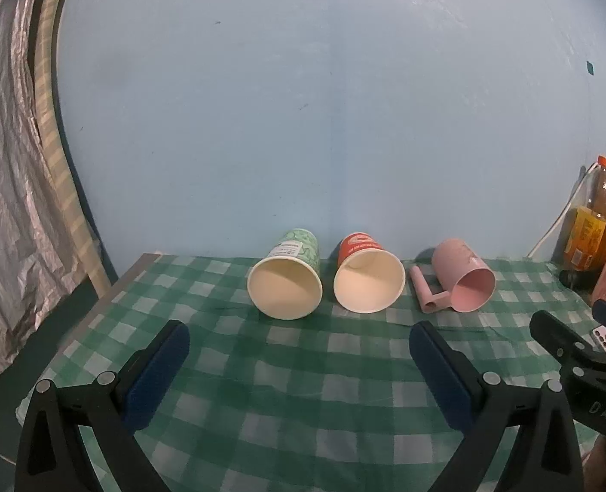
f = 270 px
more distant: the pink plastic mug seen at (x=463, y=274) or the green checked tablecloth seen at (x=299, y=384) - The pink plastic mug
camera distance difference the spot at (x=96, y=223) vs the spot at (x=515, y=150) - 0.123m
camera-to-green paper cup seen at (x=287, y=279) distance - 0.339m
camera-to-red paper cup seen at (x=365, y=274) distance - 0.389m
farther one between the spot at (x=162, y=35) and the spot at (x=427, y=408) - The spot at (x=162, y=35)
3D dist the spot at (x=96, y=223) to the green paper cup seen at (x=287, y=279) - 0.450m
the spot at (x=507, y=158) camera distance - 0.331m
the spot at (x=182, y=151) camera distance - 0.370m
